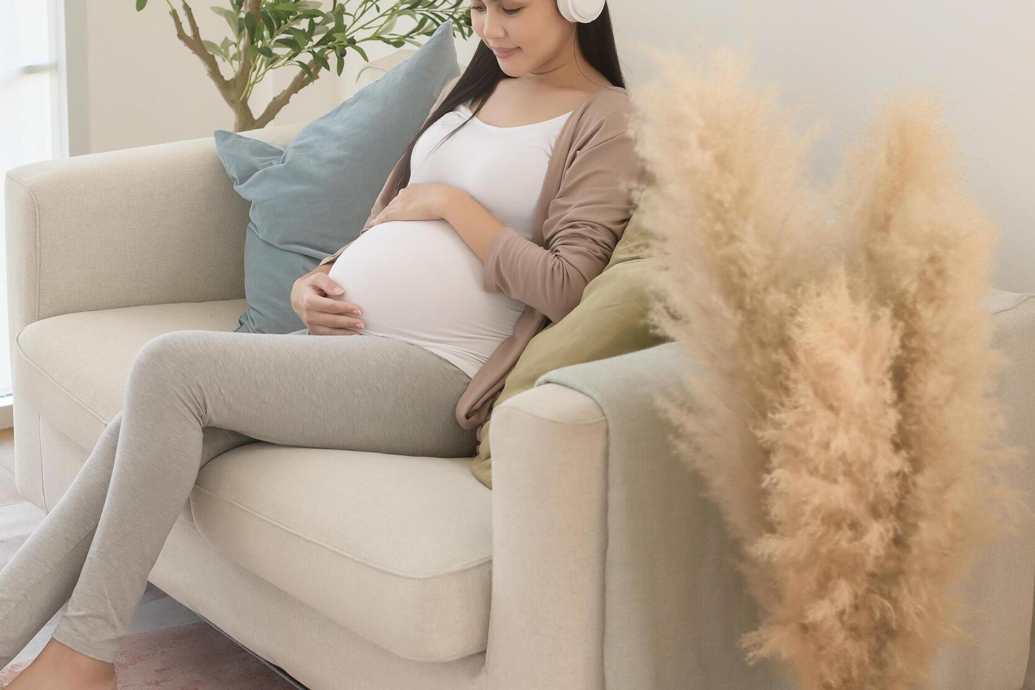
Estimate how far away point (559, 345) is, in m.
2.145
